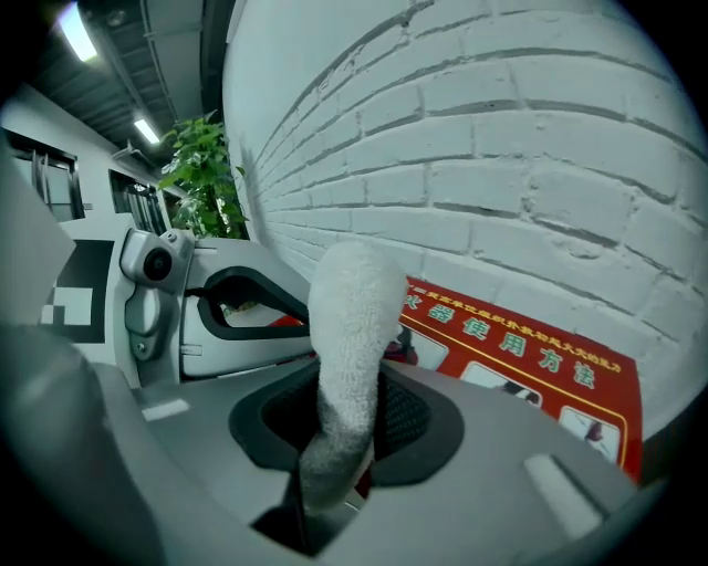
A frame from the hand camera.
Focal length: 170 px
Need depth of the white cloth at (x=352, y=322) from the camera. Measure in centimetres. No need to be exact. Just the number.

9

How far back from the lens is the point at (x=410, y=167)? Measure in centimetres. No need to be exact. Just the number.

21

Would you say the point at (x=242, y=359) or the point at (x=485, y=206) is farther from the camera?

point at (x=485, y=206)

I want to know how far the point at (x=499, y=292) is from the camera. Measure in centimetres. No need to be exact. Just the number.

18

